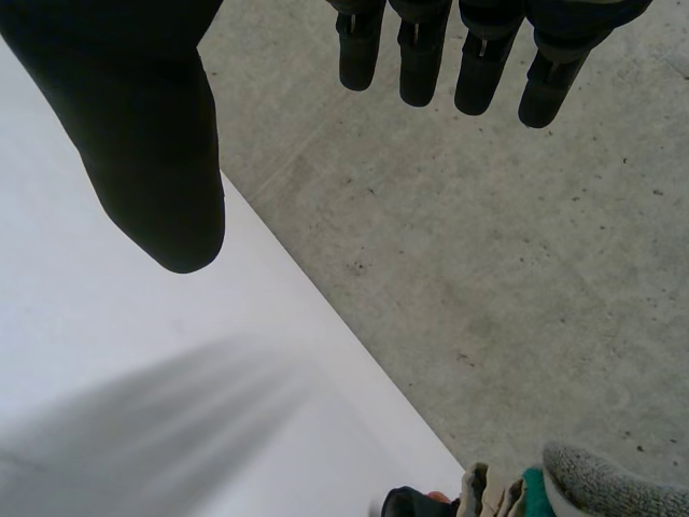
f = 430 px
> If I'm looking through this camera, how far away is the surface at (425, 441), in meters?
Approximately 0.592 m.
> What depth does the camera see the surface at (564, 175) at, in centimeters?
Approximately 58.3 cm.
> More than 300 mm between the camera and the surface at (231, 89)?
Yep.
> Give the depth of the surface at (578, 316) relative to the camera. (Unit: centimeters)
Approximately 58.3 cm.
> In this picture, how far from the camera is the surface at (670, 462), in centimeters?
Approximately 55.6 cm.
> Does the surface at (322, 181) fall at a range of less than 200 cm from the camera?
Yep.
